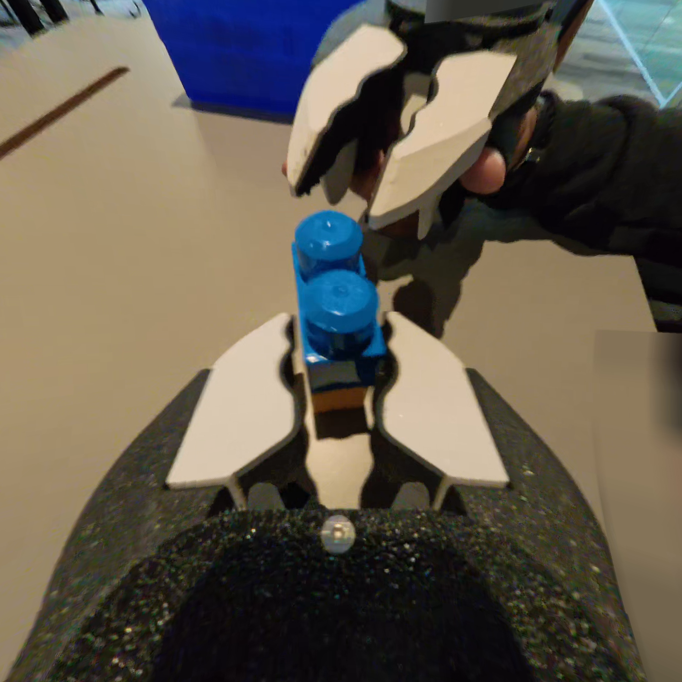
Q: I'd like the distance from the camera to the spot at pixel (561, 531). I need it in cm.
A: 5.5 cm
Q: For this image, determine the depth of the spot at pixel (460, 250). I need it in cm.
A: 24.0 cm
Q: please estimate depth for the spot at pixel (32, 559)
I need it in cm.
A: 13.4 cm
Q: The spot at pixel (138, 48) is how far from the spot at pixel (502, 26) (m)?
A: 0.535 m
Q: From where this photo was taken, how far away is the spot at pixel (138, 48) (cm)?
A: 40.4 cm
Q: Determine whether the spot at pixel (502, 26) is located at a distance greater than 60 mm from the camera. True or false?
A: true
